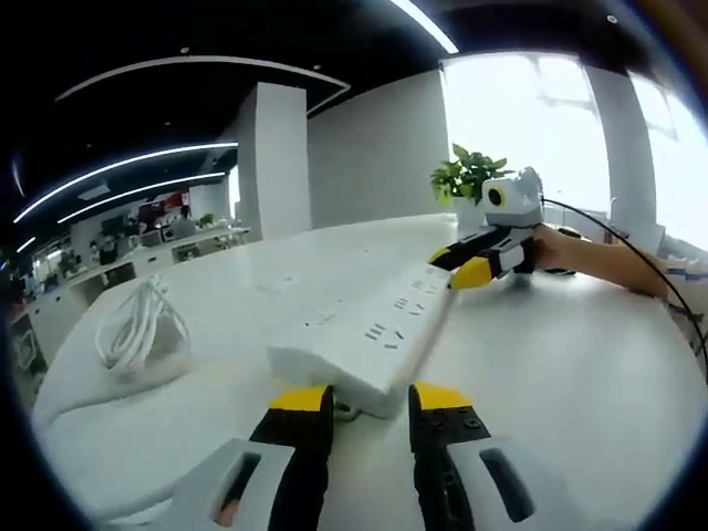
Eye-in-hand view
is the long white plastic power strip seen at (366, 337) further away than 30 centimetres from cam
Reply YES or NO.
NO
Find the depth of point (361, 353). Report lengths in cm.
11.7
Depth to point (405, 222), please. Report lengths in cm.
104.2
